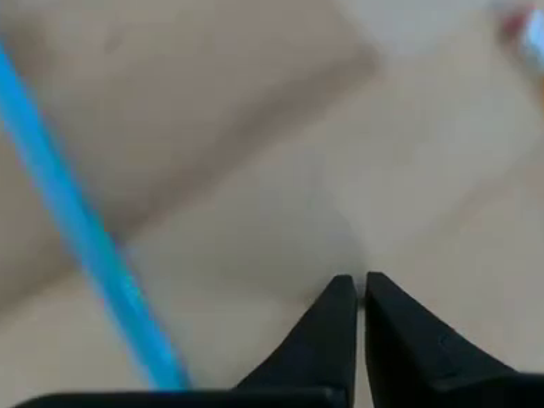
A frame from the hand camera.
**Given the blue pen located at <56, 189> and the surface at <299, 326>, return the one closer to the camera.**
The surface at <299, 326>.

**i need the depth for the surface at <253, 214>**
10.8 centimetres.

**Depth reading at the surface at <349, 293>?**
9.2 centimetres.

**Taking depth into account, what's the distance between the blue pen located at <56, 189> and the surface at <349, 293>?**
6.9 centimetres.

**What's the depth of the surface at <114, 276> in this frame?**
10.4 centimetres.

